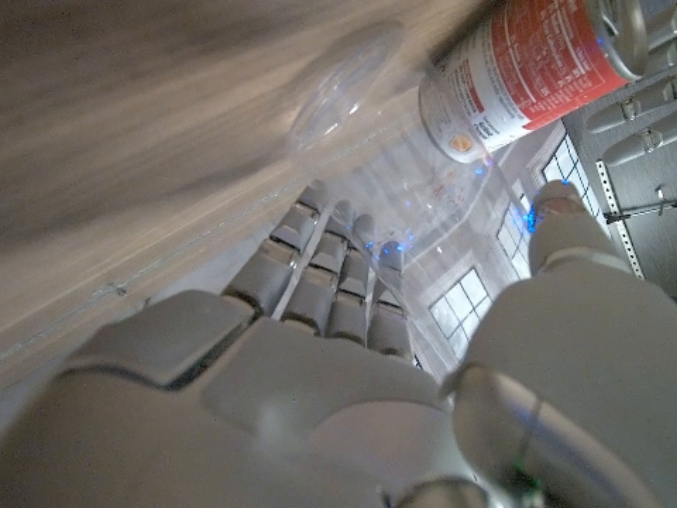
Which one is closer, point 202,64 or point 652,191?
point 202,64

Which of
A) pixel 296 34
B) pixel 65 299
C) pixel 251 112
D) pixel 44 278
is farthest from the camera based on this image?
pixel 65 299

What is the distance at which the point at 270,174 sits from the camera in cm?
22.3

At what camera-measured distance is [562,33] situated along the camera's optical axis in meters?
0.131

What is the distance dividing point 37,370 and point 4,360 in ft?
0.817

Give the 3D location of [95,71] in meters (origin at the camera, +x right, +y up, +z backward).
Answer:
(-0.043, 0.030, -0.063)

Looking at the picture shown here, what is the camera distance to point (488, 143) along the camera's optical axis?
0.621ft

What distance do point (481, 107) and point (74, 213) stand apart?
188mm

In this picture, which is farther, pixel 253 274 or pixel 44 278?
pixel 44 278

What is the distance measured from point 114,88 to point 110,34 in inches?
0.54

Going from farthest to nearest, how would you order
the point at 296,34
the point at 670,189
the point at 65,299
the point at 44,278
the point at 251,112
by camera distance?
the point at 670,189
the point at 65,299
the point at 44,278
the point at 251,112
the point at 296,34

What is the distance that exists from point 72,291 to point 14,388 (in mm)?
393

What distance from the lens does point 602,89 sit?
0.141m

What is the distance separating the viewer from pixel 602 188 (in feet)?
5.407

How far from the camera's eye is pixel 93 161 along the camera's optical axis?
0.089m

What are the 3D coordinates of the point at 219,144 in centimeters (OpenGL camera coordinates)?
(-4.4, 3.8, -12.5)

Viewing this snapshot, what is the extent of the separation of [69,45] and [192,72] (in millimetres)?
25

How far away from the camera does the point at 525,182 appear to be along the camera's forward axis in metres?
0.771

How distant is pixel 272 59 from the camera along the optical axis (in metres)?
0.092

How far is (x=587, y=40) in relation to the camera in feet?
0.414

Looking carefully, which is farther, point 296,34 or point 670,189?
point 670,189

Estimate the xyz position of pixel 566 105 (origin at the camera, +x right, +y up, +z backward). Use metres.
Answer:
(0.118, 0.071, -0.153)

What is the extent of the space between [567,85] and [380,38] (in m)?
0.100
